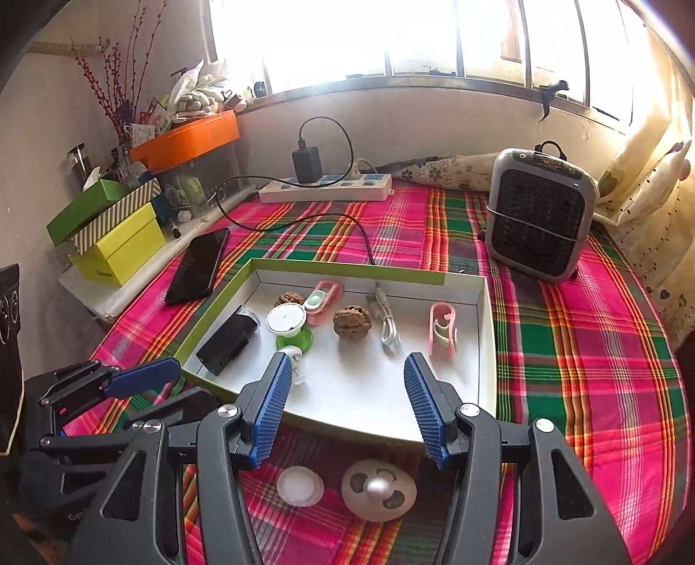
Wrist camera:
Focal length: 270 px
the surface at column 517, row 118 z-depth (millimetres) = 343
the surface at column 232, row 334 depth (from camera) (millimetres) = 212
extra camera distance the surface at column 183, row 313 compared to the surface at column 328, row 417 (millimetres) = 107
less depth (the surface at column 490, row 403 vs the surface at column 178, row 227) = surface at column 490, row 403
d(the surface at column 232, row 334, the surface at column 328, row 417) (millimetres) = 106
the surface at column 296, row 129 depth (from camera) (millimetres) = 511
